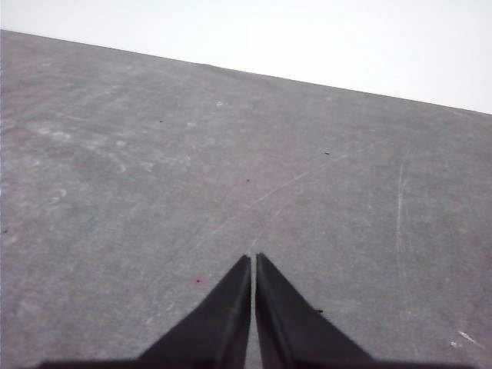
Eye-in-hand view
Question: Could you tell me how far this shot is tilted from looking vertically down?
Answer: 56 deg.

